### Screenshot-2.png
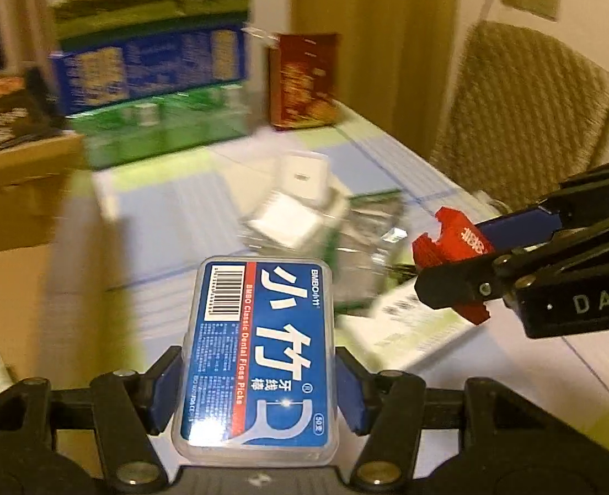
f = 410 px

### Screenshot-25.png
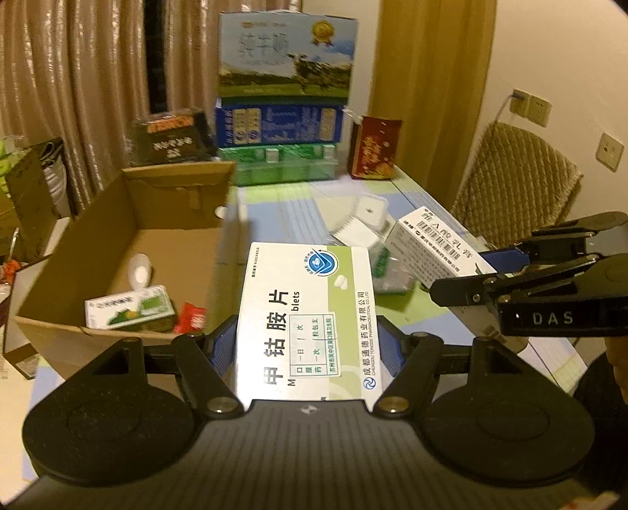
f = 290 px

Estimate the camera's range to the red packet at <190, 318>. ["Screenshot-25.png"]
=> 341 mm
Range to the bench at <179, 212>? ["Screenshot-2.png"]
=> 487 mm
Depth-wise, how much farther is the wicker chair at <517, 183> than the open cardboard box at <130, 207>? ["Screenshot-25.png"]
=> 320 mm
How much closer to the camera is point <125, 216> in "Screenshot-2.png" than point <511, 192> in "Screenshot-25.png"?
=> 331 mm
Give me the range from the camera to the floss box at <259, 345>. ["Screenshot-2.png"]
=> 138 mm
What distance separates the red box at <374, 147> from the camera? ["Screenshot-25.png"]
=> 650 mm
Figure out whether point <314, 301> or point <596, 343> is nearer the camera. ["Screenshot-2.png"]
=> point <314, 301>
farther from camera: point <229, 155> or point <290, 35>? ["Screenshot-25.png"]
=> point <229, 155>
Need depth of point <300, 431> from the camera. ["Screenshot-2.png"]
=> 118 mm
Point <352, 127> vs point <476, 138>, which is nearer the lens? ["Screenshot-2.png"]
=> point <352, 127>
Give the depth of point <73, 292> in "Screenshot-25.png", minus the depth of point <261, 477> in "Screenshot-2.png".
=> 219 mm
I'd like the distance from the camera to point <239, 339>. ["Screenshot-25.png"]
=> 123 mm
